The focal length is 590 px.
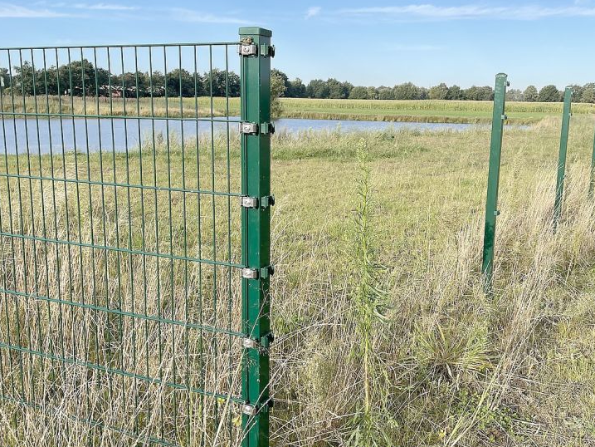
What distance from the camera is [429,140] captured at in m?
18.8

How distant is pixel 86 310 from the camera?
3042mm

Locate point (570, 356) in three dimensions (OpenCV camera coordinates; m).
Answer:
(1.67, 0.81, 3.53)

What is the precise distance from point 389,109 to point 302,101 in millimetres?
6719

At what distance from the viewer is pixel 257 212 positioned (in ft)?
6.86

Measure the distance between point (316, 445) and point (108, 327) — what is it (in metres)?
1.29

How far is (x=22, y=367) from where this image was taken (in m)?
3.06

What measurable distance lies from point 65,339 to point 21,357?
0.24 meters

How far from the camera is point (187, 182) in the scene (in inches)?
345

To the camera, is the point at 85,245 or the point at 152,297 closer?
the point at 85,245

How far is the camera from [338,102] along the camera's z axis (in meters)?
47.4

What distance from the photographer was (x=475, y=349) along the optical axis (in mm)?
3116

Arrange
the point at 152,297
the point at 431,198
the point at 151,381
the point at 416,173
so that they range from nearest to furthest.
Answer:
the point at 151,381 → the point at 152,297 → the point at 431,198 → the point at 416,173

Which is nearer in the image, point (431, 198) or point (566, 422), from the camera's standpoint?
point (566, 422)

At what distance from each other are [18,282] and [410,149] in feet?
42.7

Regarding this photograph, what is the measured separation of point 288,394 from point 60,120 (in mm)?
1570

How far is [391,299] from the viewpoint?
10.9ft

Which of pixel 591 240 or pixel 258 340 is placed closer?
pixel 258 340

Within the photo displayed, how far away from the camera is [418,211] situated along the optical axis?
693 cm

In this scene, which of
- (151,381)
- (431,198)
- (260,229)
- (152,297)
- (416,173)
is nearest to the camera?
(260,229)

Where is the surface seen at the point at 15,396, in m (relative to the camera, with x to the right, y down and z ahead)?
(-1.42, 0.88, 3.05)

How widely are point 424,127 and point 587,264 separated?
19.6m

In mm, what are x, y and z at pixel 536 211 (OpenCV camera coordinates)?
(2152, -109, 5212)
